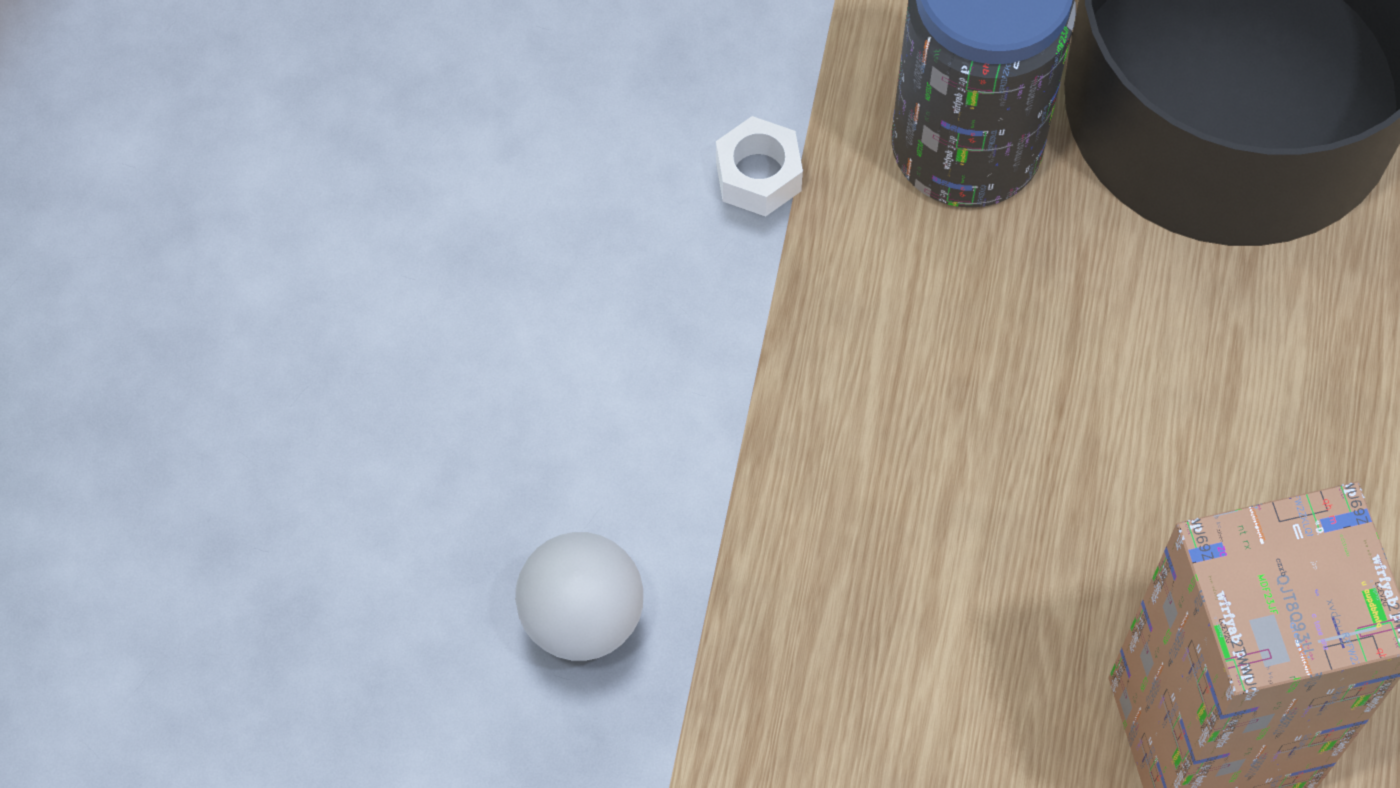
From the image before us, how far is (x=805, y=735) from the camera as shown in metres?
1.197

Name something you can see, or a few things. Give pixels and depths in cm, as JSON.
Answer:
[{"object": "nut", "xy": [763, 143], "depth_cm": 130.6}]

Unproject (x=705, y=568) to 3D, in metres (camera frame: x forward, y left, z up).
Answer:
(1.230, -0.002, -0.079)

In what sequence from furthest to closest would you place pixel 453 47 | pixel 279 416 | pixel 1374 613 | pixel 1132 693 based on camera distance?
pixel 453 47 > pixel 279 416 > pixel 1132 693 > pixel 1374 613

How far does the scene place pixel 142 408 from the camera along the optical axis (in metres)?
1.263

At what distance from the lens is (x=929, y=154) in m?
1.265

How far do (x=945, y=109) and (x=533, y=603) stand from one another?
0.290m

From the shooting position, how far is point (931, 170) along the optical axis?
4.189ft

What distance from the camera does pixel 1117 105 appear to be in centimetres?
124.1

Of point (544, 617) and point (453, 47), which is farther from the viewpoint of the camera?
point (453, 47)

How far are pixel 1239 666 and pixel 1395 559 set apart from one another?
0.252 metres

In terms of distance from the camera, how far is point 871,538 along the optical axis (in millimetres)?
1235

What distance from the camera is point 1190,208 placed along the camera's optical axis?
1271 mm

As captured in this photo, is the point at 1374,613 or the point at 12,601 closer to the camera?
the point at 1374,613

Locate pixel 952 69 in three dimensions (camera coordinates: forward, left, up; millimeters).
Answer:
(1190, -111, 143)

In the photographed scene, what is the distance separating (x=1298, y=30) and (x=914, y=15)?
0.247 metres

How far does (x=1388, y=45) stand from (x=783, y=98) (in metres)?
0.298

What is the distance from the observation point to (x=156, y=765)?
119.3 centimetres
